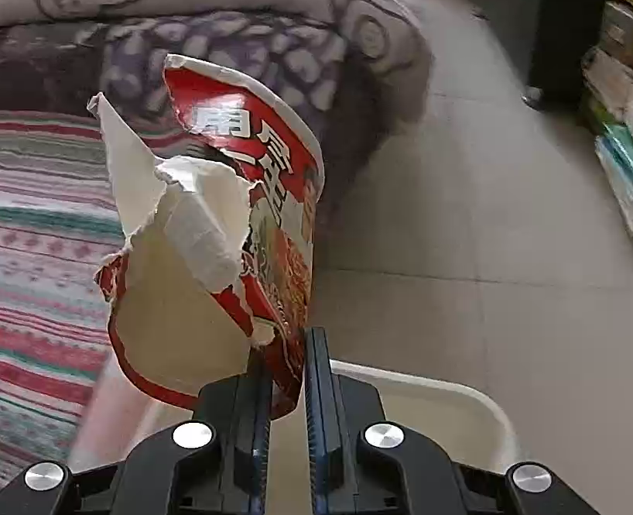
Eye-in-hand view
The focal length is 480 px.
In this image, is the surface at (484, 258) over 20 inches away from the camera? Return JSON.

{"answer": true}

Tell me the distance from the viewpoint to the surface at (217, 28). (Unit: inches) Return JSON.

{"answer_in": 19.1}

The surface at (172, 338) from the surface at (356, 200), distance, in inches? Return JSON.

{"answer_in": 28.7}

